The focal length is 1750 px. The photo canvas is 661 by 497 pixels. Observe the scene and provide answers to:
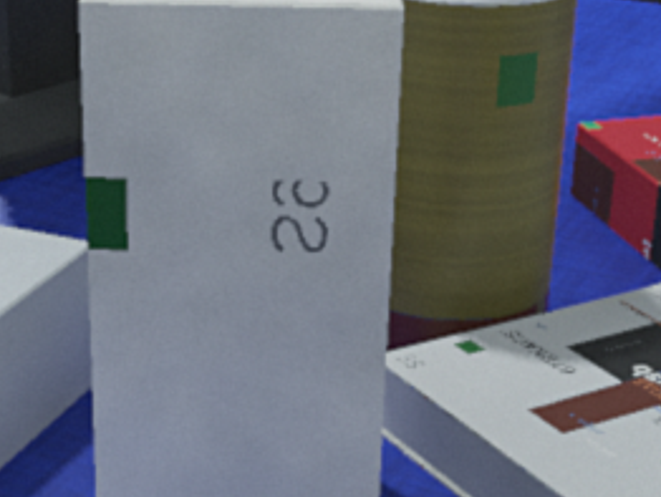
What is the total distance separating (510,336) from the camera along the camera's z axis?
1.681 ft

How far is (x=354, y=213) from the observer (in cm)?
35.8

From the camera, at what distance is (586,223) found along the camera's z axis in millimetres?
656

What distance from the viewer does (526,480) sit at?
44.7 cm

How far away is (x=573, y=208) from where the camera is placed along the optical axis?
67.0cm

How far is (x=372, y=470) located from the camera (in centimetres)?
38.2
